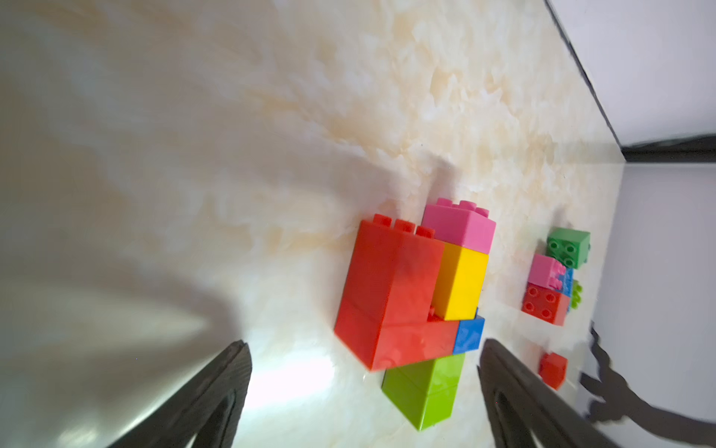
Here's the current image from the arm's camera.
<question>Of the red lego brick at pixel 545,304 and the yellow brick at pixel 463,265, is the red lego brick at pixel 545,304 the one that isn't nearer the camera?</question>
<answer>yes</answer>
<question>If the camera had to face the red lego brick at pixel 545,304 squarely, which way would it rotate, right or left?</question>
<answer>right</answer>
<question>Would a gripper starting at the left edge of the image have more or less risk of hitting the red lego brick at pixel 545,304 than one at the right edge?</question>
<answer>less</answer>
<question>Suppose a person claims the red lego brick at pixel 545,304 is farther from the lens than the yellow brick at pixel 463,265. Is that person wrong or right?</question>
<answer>right</answer>
